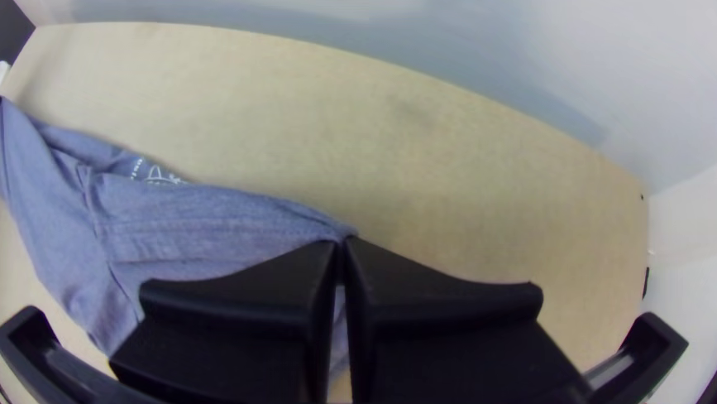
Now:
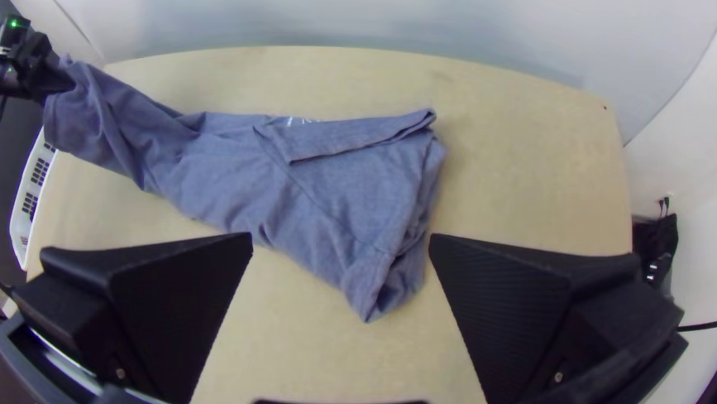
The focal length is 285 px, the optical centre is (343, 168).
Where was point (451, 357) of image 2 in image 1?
out of view
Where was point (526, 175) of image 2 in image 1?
hidden
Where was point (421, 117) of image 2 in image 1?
[323, 244]
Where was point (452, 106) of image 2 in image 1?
[414, 181]
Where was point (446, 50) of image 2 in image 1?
[430, 53]
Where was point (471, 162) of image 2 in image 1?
hidden
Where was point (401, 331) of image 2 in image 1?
out of view
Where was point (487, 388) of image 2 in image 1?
on the gripper
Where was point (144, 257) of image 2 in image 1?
on the gripper
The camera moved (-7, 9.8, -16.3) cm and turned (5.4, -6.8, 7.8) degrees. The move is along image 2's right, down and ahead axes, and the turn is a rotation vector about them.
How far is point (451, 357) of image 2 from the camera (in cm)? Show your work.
In image 1: out of view, so can't triangulate
Depth ≈ 22.8 cm
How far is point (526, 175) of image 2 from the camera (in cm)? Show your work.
In image 1: hidden, so can't triangulate
Depth ≈ 29.0 cm
